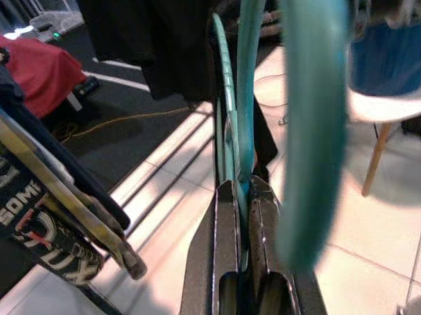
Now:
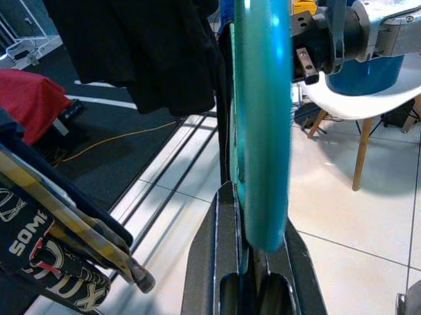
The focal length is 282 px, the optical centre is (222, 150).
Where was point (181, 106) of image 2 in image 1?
[196, 91]
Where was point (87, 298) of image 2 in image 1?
[76, 273]
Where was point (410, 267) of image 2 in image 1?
[412, 280]
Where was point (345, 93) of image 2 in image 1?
[366, 93]
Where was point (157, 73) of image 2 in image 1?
[171, 54]
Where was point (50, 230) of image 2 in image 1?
[44, 202]
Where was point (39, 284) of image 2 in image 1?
[27, 255]
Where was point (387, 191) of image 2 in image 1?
[398, 201]
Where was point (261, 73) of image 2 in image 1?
moved
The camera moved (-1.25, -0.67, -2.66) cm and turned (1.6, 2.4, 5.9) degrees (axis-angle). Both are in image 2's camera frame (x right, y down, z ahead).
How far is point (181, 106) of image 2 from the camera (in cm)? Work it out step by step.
Match in image 1: (196, 91)
Lens distortion: small
With the camera's turn undone = (196, 91) rotated by (-1.6, -2.4, -5.9) degrees = (179, 102)
Shift in y = 102 - 106 = -4 px, too small to triangulate
Depth ~ 93.3 cm
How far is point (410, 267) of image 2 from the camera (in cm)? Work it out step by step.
Match in image 1: (412, 280)
Lens distortion: small
With the camera's turn undone = (412, 280) rotated by (-1.6, -2.4, -5.9) degrees = (410, 266)
Shift in y = 266 - 267 = -1 px, too small to triangulate
Depth ~ 84.7 cm
